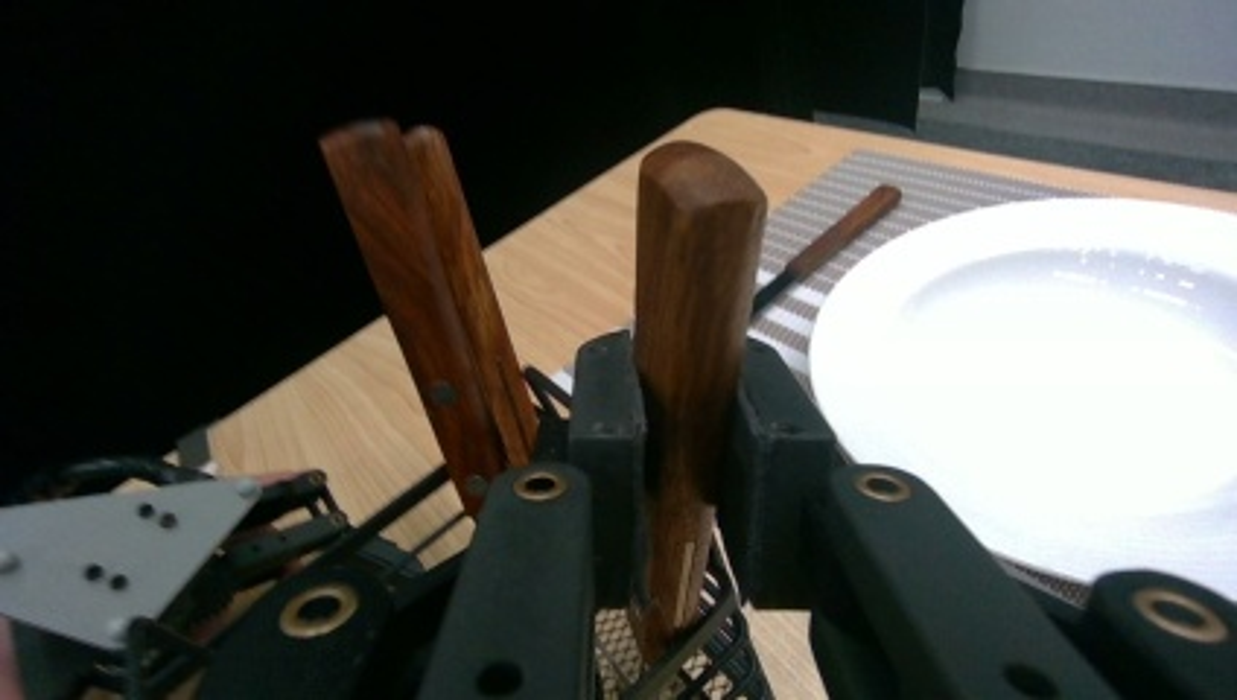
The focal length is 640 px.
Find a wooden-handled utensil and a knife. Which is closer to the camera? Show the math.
Wooden-handled utensil: at (392, 167), depth ~ 13.2 cm
Knife: at (882, 196), depth ~ 40.6 cm
Compare the depths: 13.2 < 40.6
Answer: wooden-handled utensil
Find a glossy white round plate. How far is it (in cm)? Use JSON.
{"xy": [1025, 351], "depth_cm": 29.0}
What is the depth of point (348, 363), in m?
0.466
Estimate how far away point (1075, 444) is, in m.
0.251
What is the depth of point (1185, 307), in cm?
27.3
